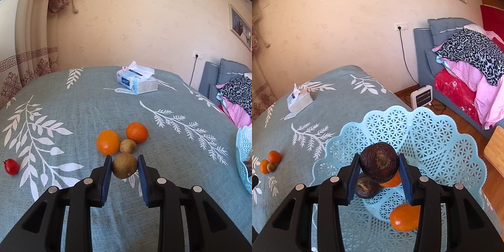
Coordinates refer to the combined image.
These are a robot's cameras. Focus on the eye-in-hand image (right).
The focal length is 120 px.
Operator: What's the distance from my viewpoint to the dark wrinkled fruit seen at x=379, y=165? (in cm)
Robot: 10.6
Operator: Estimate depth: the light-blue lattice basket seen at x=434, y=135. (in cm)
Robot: 15.9
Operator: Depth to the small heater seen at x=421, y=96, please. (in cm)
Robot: 121.1
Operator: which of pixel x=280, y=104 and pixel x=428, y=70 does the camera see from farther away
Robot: pixel x=428, y=70
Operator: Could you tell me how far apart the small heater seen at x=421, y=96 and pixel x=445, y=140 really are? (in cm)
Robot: 118.2
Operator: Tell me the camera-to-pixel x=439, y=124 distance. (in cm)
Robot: 15.0
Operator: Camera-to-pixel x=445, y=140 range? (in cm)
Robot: 14.4
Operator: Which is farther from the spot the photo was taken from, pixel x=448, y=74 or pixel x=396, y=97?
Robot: pixel x=448, y=74
